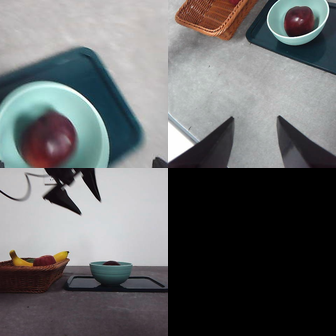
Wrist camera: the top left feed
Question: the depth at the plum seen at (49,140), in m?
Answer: approx. 0.293 m

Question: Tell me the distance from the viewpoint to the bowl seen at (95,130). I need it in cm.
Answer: approx. 32.6 cm

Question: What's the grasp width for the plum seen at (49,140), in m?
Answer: approx. 0.063 m

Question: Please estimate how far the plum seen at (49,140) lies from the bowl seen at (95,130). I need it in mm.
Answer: approx. 60 mm

